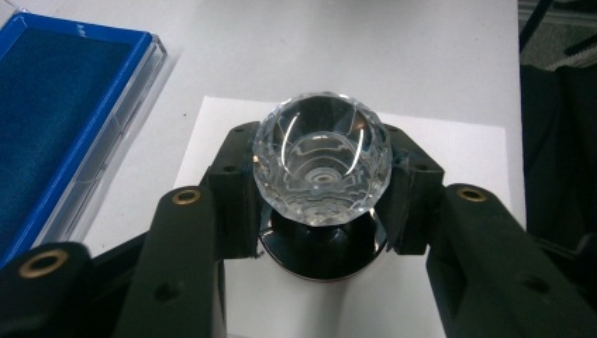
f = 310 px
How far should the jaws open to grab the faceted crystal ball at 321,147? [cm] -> I'd put it at 4.1 cm.
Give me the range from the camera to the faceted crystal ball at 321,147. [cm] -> 10.0 cm from the camera.
